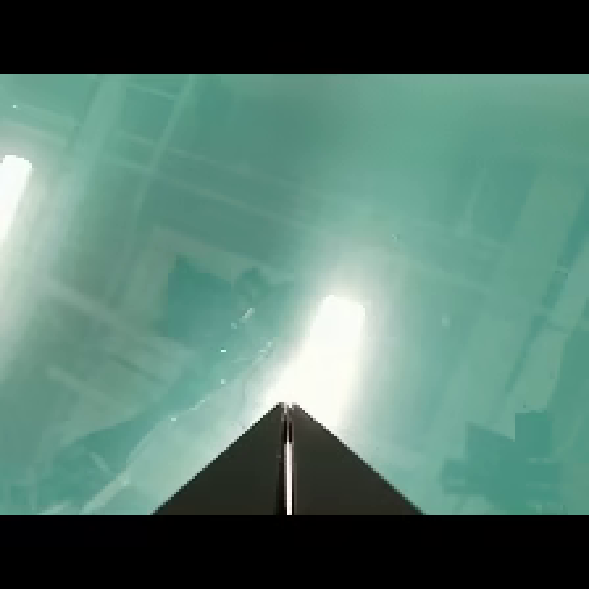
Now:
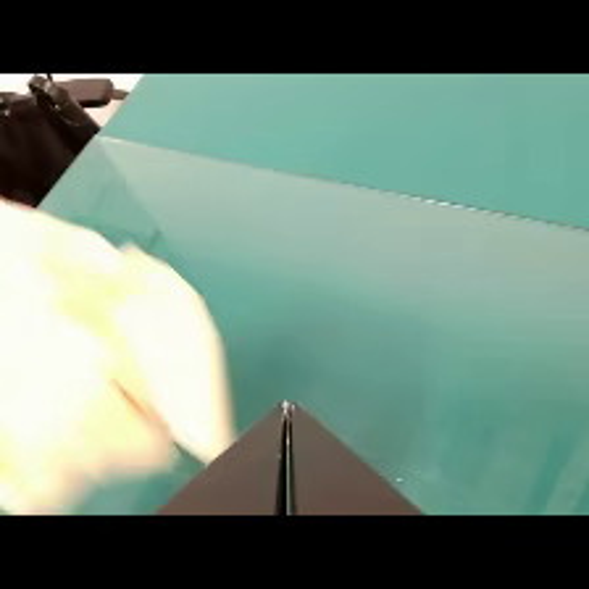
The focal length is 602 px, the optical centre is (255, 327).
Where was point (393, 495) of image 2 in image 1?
on the gripper
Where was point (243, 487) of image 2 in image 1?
on the gripper
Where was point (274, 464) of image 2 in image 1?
on the gripper
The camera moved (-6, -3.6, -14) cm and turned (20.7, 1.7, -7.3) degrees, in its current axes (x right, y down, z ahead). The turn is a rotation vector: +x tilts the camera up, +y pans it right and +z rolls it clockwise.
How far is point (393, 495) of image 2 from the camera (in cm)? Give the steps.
In image 1: it moves with the camera, so can't triangulate
Estimated depth ≈ 11.2 cm
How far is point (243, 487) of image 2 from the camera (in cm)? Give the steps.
In image 1: it moves with the camera, so can't triangulate
Estimated depth ≈ 11.4 cm
